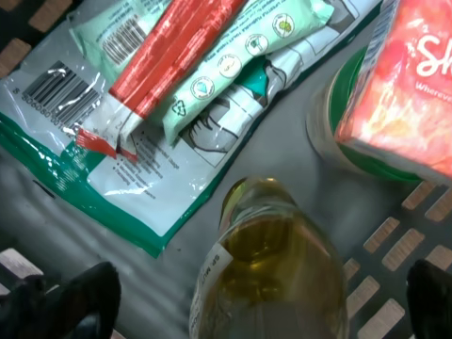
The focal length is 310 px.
[request] Would a small pan to the right move the barcode at (58,89) closer to the edge of the picture? Answer in JSON.
[reply] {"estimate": "yes"}
[request] If you faced the camera, which of your ears, right or left, would be farther from the barcode at (58,89)? Answer in JSON.
[reply] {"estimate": "left"}
